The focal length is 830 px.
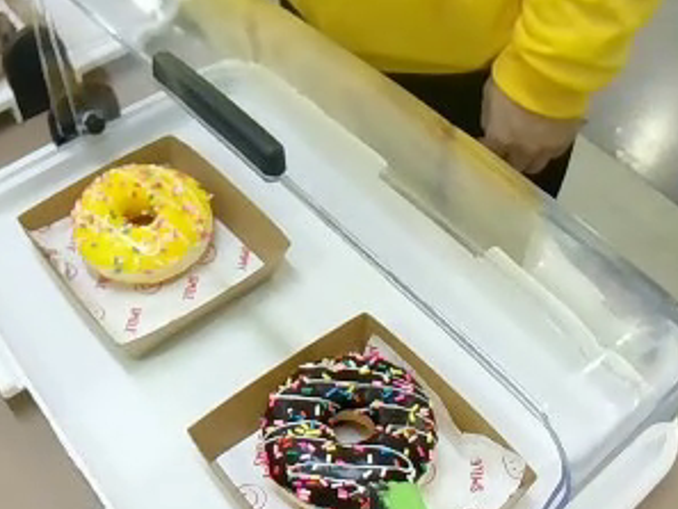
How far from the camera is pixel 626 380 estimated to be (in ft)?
1.119

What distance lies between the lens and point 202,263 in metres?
0.562

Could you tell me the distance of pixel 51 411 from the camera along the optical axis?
1.584ft

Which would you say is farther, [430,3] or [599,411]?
[430,3]

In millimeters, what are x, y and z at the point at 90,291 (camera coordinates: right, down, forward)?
(-168, 25, 547)

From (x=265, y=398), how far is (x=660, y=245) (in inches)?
56.61

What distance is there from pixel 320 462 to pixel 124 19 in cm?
27.6

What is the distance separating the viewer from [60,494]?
1.529 feet

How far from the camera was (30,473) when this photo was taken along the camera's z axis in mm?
475

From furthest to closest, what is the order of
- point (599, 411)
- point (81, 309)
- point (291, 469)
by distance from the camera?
point (81, 309) → point (291, 469) → point (599, 411)

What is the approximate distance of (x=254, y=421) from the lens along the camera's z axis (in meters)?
0.478

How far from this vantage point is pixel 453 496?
45.8 cm

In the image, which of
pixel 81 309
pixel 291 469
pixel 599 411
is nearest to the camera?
pixel 599 411

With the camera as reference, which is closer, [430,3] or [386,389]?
[386,389]

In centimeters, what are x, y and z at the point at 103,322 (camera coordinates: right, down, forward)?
(-15.3, 4.6, 53.1)

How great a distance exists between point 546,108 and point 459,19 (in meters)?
0.097

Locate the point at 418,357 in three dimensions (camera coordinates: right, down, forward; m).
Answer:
(0.050, 0.062, 0.507)

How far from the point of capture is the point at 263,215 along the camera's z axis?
0.558 m

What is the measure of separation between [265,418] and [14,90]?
0.356m

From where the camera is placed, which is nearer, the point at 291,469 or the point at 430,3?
the point at 291,469

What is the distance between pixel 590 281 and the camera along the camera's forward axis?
1.224ft

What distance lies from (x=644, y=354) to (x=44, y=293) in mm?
395

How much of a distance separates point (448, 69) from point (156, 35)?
0.312 m
